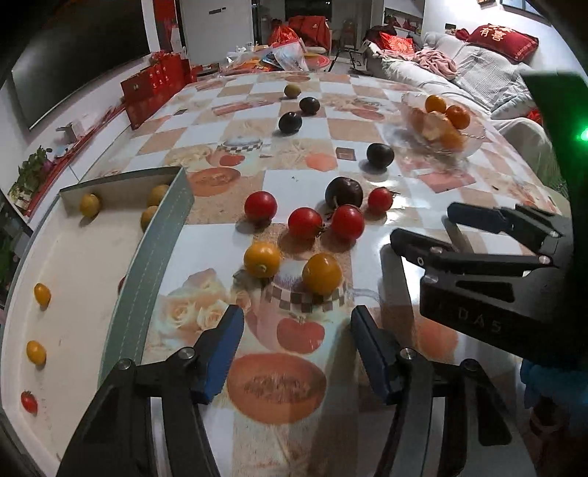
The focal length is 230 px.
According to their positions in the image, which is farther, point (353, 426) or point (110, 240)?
point (110, 240)

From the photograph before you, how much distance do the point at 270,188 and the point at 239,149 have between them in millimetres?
75

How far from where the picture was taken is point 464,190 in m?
0.187

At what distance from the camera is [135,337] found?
0.099m

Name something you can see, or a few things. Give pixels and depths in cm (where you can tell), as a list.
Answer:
- green wall (154, 264): 12.4 cm
- sofa (477, 66)
- greenish fruit (293, 90): 29.4 cm
- dark plum (343, 191): 15.0 cm

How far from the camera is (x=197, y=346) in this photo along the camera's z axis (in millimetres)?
77

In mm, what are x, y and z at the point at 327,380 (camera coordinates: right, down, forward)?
(16, 68, 104)

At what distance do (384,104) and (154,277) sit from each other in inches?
15.88

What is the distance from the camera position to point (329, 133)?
9.26 inches

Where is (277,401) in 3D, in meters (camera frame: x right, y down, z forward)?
(-0.010, 0.077, 0.098)

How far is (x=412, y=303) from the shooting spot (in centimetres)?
12.7

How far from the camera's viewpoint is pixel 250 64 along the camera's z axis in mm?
674

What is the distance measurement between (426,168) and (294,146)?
14.4cm

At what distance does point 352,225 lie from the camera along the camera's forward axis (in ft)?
0.456

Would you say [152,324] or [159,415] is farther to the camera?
[152,324]

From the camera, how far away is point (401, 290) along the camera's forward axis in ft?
0.430

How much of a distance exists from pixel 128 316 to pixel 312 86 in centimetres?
44.2

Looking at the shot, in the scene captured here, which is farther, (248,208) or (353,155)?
(353,155)
